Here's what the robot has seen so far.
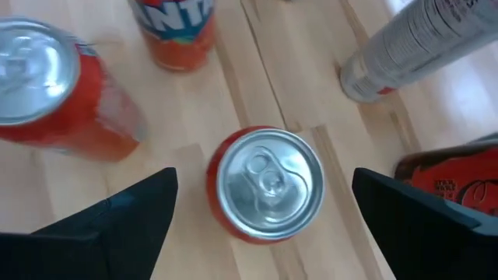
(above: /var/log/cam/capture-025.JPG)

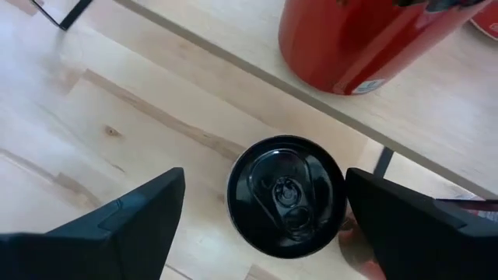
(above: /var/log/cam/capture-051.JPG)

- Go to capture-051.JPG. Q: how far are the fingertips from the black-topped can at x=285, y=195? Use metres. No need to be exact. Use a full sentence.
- The Euclidean distance from the gripper fingertips to the black-topped can at x=285, y=195 is 0.01 m.
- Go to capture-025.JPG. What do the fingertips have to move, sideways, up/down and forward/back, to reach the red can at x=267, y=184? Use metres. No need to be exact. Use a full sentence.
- I can touch the red can at x=267, y=184 with my fingertips by moving 0.00 m left, 0.01 m down and 0.01 m forward.
